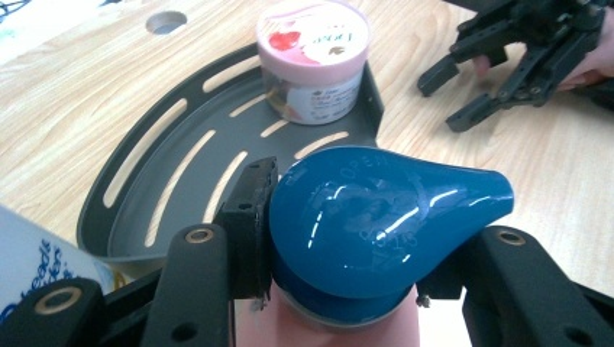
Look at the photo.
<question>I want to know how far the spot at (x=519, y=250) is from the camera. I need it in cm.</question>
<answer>6.7 cm</answer>
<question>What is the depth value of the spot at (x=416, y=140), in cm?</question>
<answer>29.1 cm</answer>
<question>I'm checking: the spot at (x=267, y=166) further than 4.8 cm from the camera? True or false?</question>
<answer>True</answer>
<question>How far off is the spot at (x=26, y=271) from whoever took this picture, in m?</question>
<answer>0.103 m</answer>
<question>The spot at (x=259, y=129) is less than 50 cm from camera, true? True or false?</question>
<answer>True</answer>
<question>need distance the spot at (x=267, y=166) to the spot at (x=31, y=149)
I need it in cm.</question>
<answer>29.7 cm</answer>
